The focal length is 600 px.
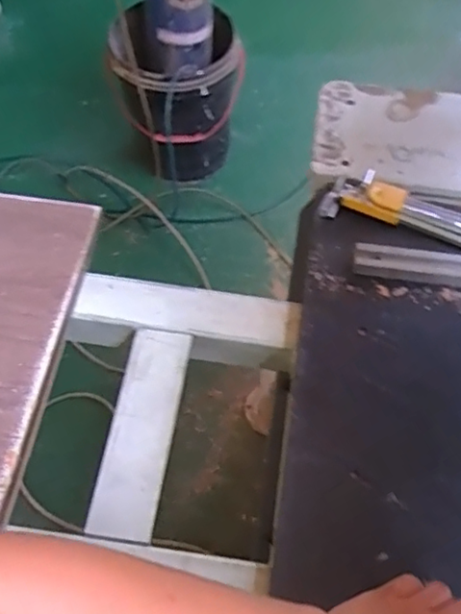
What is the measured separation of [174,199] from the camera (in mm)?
1707

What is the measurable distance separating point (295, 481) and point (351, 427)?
76 millimetres

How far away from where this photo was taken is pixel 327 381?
22.89 inches

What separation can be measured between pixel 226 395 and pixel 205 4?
37.31 inches

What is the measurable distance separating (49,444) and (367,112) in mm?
1110

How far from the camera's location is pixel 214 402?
1.442 metres

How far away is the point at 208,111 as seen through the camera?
162.0cm

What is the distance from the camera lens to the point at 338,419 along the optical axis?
560mm

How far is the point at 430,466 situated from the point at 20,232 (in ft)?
1.597

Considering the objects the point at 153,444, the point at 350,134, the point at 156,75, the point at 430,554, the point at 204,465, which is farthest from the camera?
the point at 156,75

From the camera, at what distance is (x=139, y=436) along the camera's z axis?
57.6 cm

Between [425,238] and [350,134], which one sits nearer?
[425,238]

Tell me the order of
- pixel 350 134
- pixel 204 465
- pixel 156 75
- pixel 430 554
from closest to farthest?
pixel 430 554 → pixel 350 134 → pixel 204 465 → pixel 156 75

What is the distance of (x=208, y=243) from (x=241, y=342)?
1086 mm

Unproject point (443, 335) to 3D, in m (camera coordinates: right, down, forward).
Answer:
(0.219, 0.030, 0.611)

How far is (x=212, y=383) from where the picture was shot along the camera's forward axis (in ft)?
4.777

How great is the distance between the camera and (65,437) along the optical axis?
4.888ft

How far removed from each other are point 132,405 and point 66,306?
12.6 centimetres

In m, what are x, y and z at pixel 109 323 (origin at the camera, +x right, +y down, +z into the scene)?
(-0.132, 0.019, 0.661)

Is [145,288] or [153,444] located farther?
[145,288]

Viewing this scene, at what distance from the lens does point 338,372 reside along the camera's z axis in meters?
0.587

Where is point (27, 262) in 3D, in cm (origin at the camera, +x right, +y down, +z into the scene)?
(-21.5, -4.6, 65.3)

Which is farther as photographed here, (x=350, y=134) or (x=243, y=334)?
(x=350, y=134)
